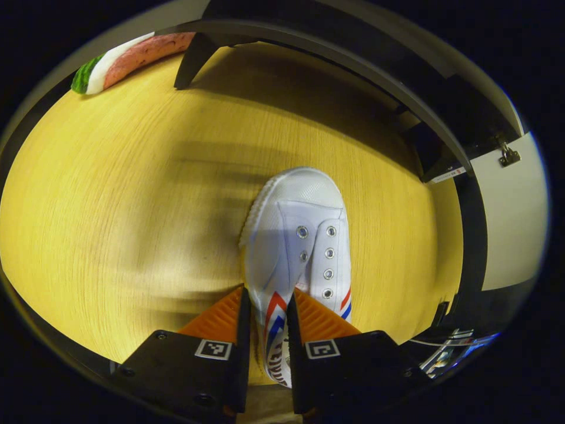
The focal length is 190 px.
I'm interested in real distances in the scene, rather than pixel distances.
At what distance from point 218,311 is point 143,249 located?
8.3 cm

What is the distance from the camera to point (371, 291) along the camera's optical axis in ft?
0.644

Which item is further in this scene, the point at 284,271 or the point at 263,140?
the point at 263,140

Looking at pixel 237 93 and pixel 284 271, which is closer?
pixel 284 271

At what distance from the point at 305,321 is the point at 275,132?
201mm

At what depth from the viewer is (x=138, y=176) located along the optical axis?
5.04 inches

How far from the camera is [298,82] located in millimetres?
242

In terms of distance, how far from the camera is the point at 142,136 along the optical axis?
0.443 ft

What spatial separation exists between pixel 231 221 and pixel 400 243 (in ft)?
0.787

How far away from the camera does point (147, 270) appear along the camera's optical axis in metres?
0.115

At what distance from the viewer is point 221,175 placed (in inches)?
6.25

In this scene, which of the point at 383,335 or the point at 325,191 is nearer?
the point at 383,335

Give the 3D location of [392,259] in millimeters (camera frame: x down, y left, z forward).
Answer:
(74, -155, 223)

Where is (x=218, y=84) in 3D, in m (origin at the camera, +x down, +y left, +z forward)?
(-0.192, 0.080, 0.183)

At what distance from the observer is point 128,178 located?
0.124 metres

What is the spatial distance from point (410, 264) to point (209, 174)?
12.39 inches

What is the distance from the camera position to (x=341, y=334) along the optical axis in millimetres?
80

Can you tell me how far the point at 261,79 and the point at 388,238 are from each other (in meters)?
0.314

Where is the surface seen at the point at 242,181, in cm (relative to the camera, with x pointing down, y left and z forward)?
(-3.2, 3.6, 16.5)

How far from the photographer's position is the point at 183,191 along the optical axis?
142mm

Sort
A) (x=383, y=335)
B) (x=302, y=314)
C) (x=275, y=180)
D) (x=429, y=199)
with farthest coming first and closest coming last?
(x=429, y=199) → (x=275, y=180) → (x=302, y=314) → (x=383, y=335)

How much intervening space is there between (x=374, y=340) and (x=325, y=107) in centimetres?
31.2

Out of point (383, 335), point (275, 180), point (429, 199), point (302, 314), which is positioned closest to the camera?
point (383, 335)
